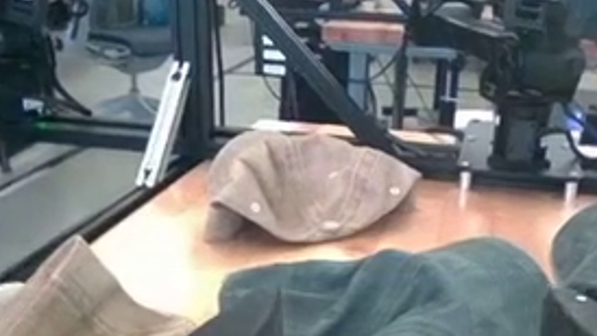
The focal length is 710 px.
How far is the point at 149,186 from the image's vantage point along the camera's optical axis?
74.1 centimetres

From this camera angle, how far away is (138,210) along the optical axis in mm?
685

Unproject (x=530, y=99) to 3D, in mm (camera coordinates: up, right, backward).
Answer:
(69, 236, -715)

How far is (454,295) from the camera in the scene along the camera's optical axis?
42.2 cm

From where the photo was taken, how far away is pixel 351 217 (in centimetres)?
61.7

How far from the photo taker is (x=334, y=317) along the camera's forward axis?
42.3cm

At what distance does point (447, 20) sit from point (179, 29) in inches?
12.10

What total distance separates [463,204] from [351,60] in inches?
63.27

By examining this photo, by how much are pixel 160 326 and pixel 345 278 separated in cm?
12.0

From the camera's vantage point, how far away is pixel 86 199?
0.720 m

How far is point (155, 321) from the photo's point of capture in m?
0.439

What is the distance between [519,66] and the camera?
0.691 metres

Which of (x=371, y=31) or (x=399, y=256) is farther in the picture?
(x=371, y=31)

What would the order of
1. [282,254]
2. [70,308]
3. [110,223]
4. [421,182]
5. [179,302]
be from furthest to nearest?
[421,182] → [110,223] → [282,254] → [179,302] → [70,308]

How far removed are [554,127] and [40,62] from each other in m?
0.609

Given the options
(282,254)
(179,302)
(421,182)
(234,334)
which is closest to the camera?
(234,334)

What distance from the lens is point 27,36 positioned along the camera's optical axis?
0.876m

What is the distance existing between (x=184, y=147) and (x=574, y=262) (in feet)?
1.540

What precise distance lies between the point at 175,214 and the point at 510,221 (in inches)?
12.22

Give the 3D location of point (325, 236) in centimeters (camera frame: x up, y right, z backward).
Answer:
(-5.9, 2.4, -60.0)

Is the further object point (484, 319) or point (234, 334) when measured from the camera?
point (484, 319)

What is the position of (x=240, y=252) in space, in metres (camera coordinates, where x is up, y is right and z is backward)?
(-0.069, -0.047, -0.583)

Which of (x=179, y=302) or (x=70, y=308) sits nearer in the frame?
(x=70, y=308)
